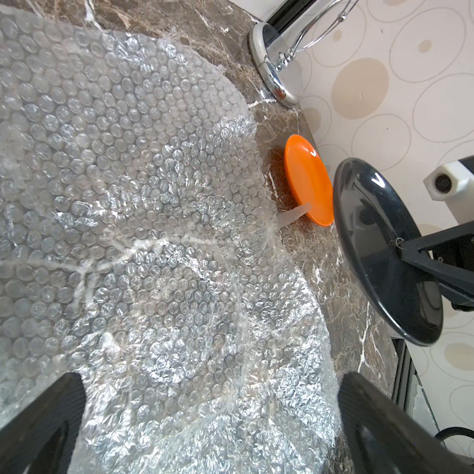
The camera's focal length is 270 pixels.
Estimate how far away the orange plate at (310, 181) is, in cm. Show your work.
Actual size ≈ 15.0 cm
Edge pixels: (290, 136), (328, 226)
Apparent size = √((328 − 290)² + (226 − 136)²) = 98 px
Distance = focal length × actual size / apparent size = 270 × 15.0 / 98 = 41.3 cm
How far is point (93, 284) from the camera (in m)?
0.177
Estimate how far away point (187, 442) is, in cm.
19.2
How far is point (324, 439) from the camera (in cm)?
30.5
